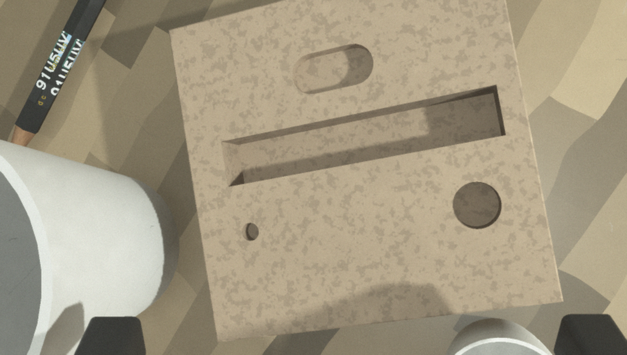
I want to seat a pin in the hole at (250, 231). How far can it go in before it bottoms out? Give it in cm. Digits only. 0.6
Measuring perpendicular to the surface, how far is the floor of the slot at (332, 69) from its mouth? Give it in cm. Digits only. 0.6
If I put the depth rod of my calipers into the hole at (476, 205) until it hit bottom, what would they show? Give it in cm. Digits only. 1.2
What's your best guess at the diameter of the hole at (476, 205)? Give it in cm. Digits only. 1.4
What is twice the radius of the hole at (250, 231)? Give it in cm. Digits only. 0.6
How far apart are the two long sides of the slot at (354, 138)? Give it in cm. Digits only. 1.5
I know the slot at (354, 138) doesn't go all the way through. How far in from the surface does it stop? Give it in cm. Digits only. 1.5
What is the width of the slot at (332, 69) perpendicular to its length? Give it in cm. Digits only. 1.3
